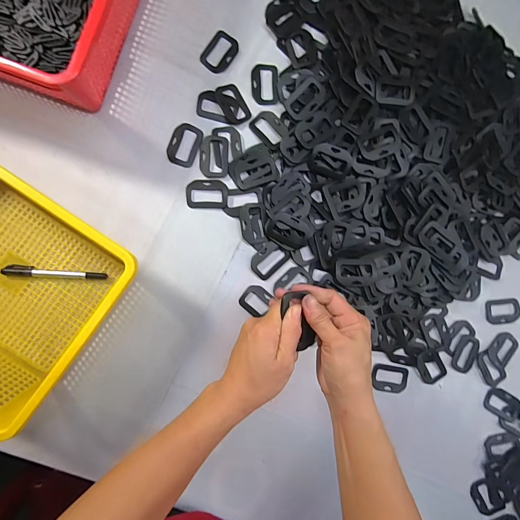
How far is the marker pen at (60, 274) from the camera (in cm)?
41.7
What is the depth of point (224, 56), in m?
0.455
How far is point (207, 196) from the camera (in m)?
0.449
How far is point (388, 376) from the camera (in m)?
0.483
